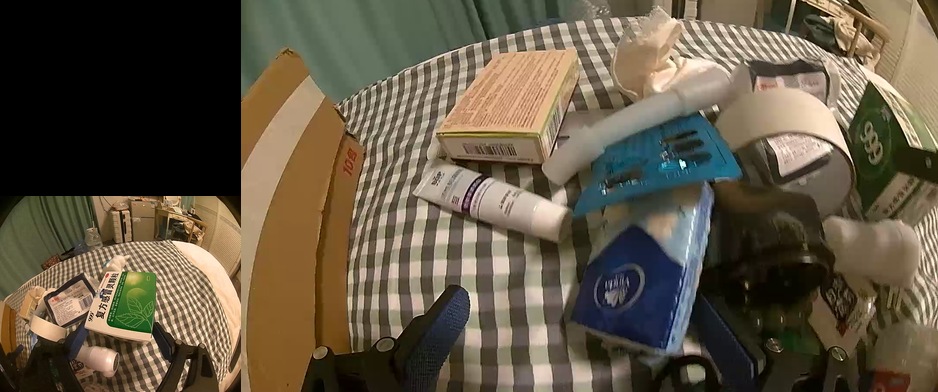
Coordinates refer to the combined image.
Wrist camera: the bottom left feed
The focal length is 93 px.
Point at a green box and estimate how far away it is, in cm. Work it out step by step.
Position in the image: (125, 307)
Edges: (93, 299), (155, 308)
Span in the image = √((155 − 93)² + (308 − 299)²) = 63 px
Real span ≈ 7.3 cm
Distance from the camera = focal length × real span ÷ span in the image = 93 × 7.3 ÷ 63 = 10.8 cm
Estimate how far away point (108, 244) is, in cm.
138.4
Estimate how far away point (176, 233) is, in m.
1.038
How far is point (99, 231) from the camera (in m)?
1.308
